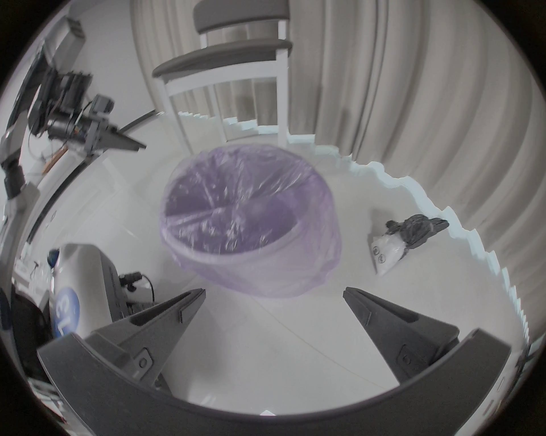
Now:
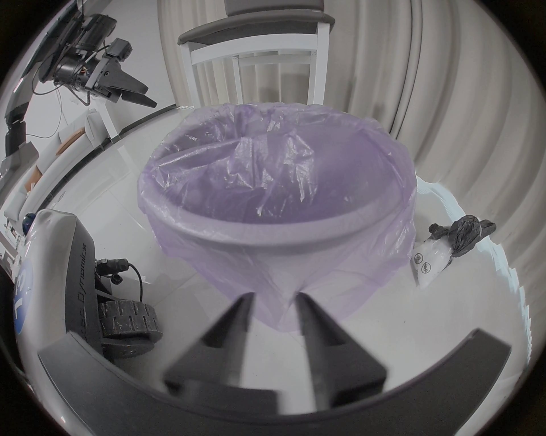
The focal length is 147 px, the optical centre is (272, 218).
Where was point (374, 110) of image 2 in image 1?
[341, 114]
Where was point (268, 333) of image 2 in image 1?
[252, 315]
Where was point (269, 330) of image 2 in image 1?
[252, 313]
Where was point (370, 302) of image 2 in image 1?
[331, 288]
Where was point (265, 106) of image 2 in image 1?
[232, 147]
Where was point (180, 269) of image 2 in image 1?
[180, 273]
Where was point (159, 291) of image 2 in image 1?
[165, 293]
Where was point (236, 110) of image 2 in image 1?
[209, 155]
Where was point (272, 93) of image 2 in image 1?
[247, 99]
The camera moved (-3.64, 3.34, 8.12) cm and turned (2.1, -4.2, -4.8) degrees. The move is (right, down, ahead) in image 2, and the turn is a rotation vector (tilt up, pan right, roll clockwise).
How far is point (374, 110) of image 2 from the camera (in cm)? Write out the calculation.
Match in image 1: (341, 114)
Lens distortion: too large to triangulate
Depth ≈ 44.7 cm
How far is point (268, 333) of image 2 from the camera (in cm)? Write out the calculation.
Match in image 1: (252, 315)
Lens distortion: too large to triangulate
Depth ≈ 21.1 cm
